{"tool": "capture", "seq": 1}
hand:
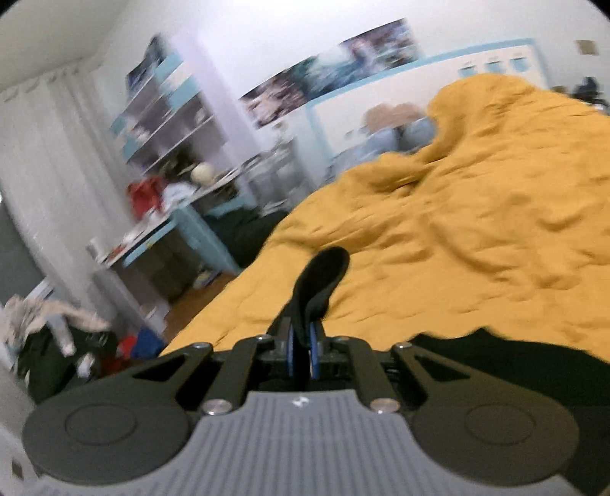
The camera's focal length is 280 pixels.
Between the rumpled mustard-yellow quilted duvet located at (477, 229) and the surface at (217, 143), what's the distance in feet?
approx. 6.3 feet

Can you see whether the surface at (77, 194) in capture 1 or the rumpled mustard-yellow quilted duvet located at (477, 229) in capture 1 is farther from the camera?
the surface at (77, 194) in capture 1

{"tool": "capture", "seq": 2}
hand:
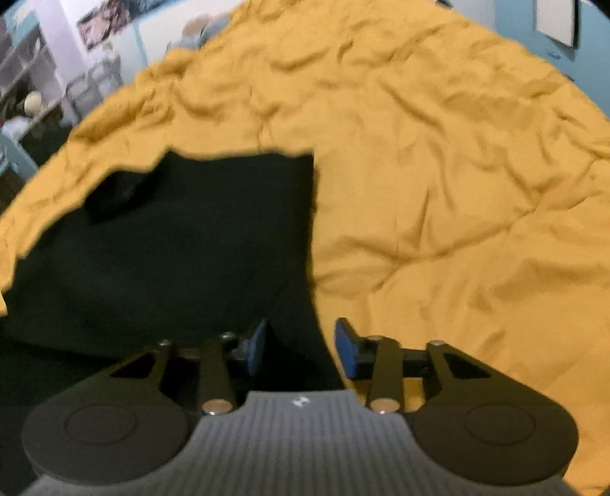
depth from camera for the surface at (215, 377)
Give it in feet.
approx. 0.2 feet

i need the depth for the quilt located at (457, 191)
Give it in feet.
approx. 0.7 feet

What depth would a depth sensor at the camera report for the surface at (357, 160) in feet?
approx. 0.9 feet

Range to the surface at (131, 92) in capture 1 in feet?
approx. 6.4 feet

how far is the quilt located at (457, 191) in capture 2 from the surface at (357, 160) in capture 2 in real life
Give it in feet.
approx. 0.3 feet

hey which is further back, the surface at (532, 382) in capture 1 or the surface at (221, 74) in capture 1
the surface at (221, 74) in capture 1

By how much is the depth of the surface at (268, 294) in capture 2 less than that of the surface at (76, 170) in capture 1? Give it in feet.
5.5 feet

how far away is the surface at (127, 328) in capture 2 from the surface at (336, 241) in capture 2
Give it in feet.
approx. 0.6 feet

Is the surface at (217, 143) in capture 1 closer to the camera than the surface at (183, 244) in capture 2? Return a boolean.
false

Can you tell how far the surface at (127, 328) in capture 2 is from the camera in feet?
approx. 0.6 feet

